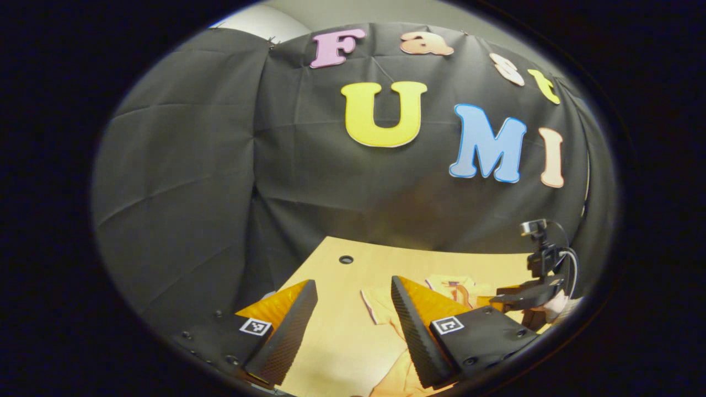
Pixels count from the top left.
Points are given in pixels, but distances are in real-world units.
Input: What's the as-the-crow-flies distance from point (x=253, y=225) to point (x=252, y=316)?
Output: 98.8 cm
Input: Give me the range from the camera to point (x=392, y=193).
Output: 72.4 cm
Input: How far away from the viewer does point (x=210, y=204) sit?
Output: 62.9 cm
Input: Depth of point (x=211, y=129) from the viewer?
Output: 55.7 cm
